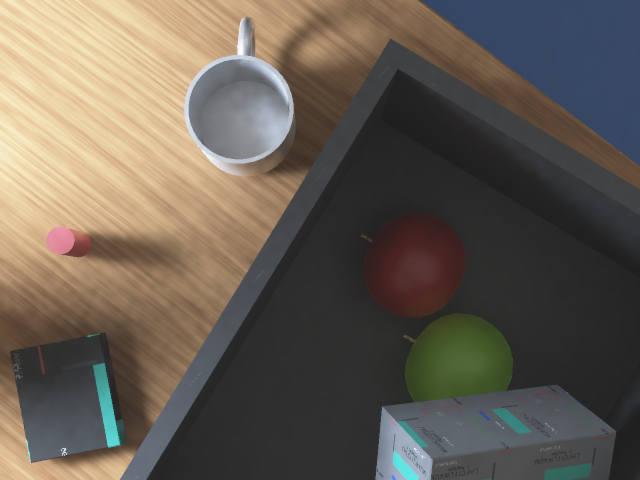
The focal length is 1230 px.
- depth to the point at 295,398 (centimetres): 96.3
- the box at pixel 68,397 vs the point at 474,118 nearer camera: point at 474,118
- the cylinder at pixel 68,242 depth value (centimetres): 90.4
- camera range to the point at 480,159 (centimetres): 88.5
